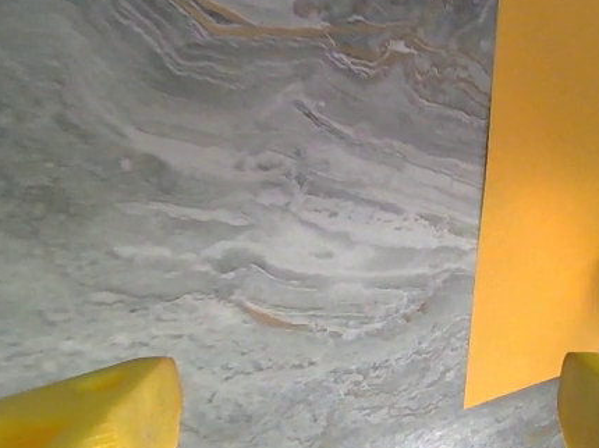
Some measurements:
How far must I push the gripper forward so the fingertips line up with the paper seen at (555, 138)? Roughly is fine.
Roughly 14 centimetres.

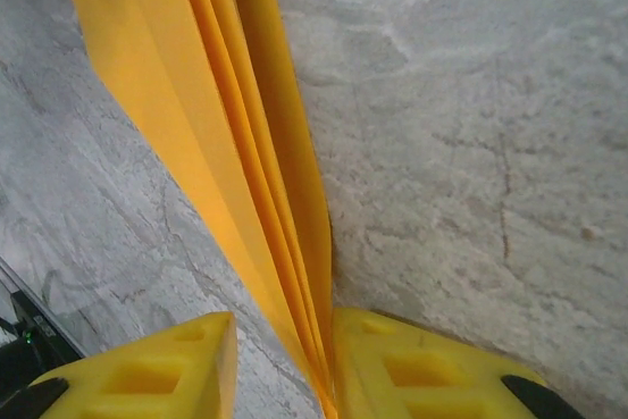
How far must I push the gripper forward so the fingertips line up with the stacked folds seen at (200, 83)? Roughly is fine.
Roughly 3 centimetres.

